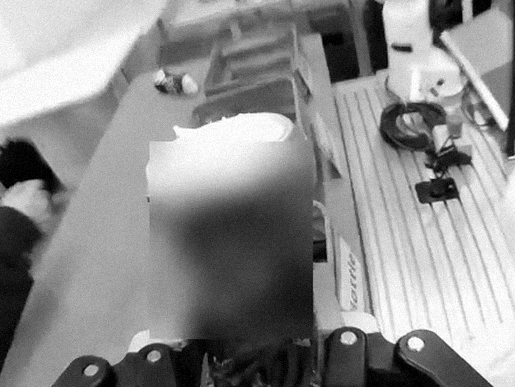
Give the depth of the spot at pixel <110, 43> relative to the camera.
about 1.73 m

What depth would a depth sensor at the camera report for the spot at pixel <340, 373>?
about 0.09 m

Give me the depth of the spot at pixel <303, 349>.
about 0.13 m

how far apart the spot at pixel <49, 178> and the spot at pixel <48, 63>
about 0.90 m

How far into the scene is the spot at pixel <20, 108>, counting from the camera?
about 1.46 m

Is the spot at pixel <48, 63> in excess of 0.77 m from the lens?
yes

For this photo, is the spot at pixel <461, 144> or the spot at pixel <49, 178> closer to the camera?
the spot at pixel <461, 144>

